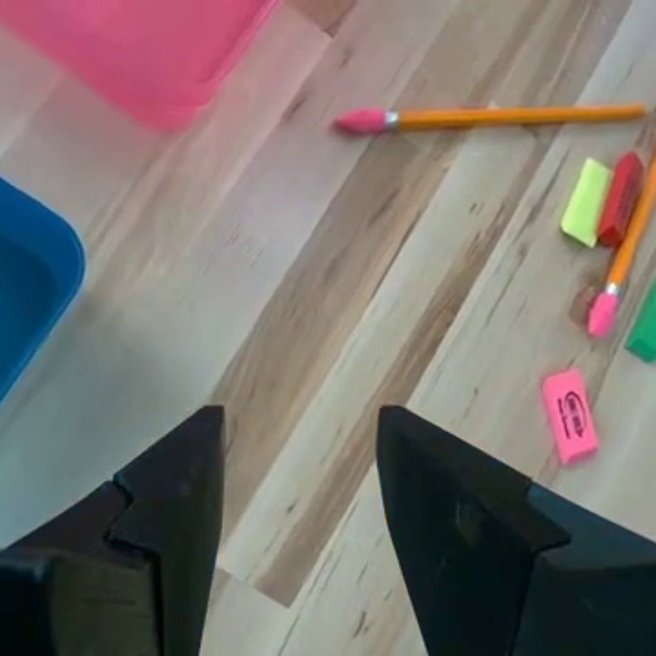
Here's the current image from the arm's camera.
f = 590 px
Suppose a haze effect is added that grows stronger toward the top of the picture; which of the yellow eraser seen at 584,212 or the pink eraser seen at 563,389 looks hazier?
The yellow eraser.
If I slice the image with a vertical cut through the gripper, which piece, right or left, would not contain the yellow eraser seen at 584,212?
Left.
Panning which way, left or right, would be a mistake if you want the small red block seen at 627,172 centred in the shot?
Left.
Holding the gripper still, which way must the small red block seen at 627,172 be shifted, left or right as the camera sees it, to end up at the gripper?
Left.
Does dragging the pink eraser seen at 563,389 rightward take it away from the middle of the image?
Yes.
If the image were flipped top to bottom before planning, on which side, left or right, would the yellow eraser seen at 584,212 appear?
Right.
